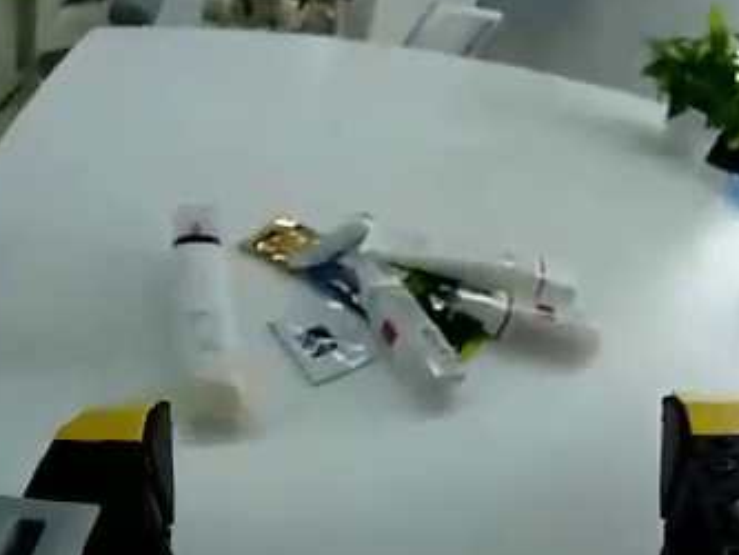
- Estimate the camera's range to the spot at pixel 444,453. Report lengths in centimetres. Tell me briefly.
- The spot at pixel 444,453 has a depth from the camera of 26.7 cm.
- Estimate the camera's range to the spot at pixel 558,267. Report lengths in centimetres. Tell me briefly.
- The spot at pixel 558,267 has a depth from the camera of 39.5 cm.
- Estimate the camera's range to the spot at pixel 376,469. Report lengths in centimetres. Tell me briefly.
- The spot at pixel 376,469 has a depth from the camera of 25.3 cm.
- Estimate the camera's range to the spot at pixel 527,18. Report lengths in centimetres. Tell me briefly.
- The spot at pixel 527,18 has a depth from the camera of 288.5 cm.
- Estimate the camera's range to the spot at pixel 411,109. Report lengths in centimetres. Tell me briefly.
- The spot at pixel 411,109 has a depth from the camera of 73.4 cm.
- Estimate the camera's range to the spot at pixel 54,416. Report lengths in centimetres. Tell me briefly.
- The spot at pixel 54,416 has a depth from the camera of 22.2 cm.
